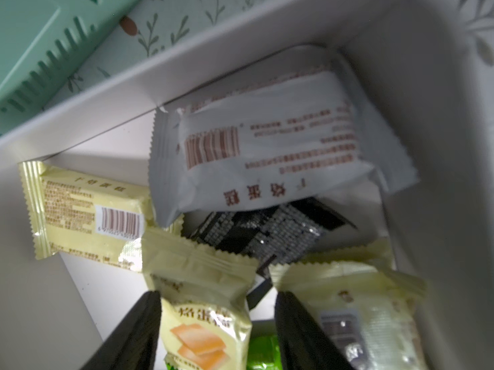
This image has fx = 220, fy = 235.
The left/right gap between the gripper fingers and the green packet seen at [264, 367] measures 2.2 cm to the right.
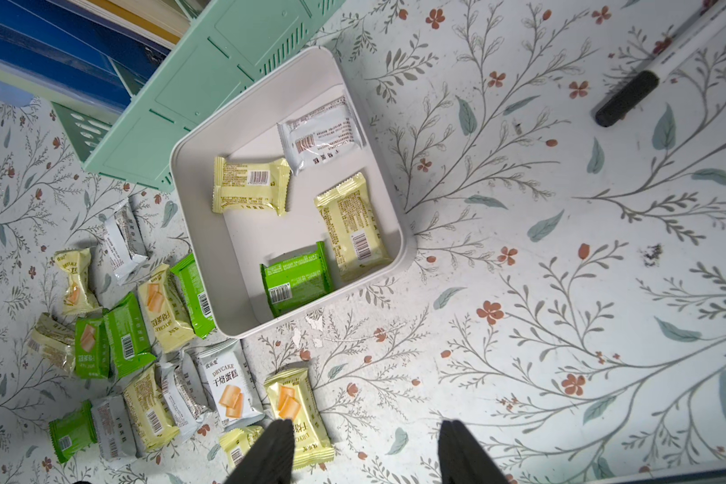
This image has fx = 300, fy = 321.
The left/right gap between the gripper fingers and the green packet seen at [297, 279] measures 7.1 cm to the left.
